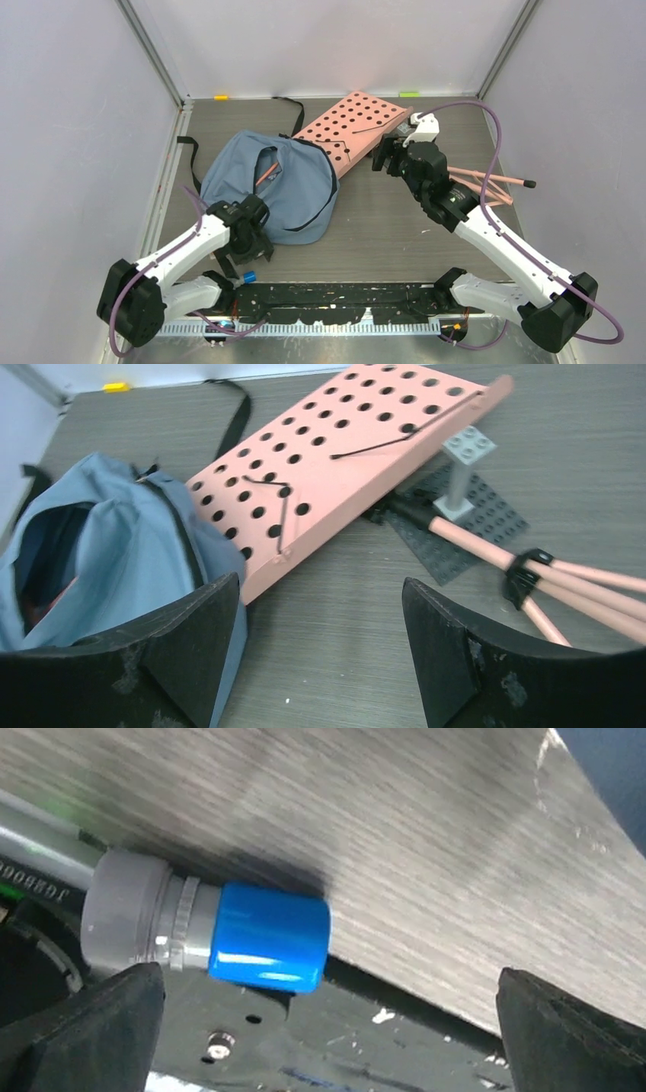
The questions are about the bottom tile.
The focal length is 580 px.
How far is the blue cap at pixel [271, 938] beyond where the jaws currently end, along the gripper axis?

13 mm

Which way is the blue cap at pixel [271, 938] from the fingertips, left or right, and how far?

left: 15 mm

